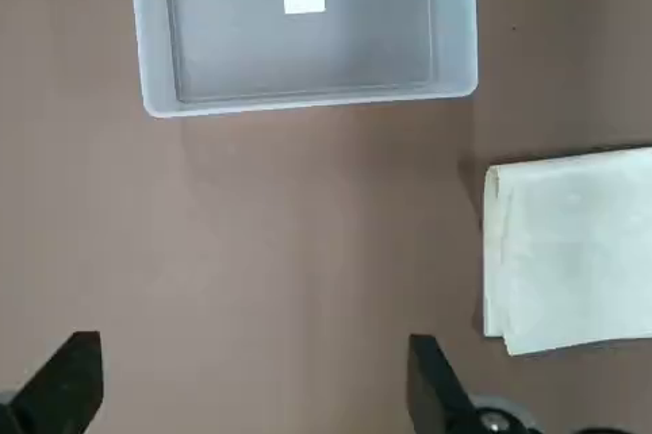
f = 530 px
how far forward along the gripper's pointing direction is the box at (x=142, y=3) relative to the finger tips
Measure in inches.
14.9 in
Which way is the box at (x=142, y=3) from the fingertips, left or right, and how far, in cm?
13.9 cm left
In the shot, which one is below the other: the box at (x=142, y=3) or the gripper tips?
the gripper tips
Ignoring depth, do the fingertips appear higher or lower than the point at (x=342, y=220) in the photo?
lower
